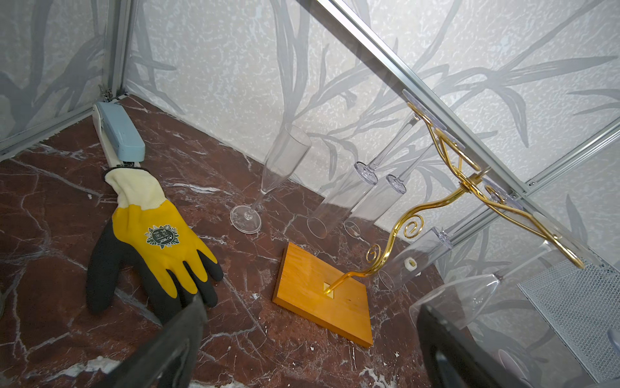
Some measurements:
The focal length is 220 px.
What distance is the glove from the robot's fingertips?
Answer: 28.8cm
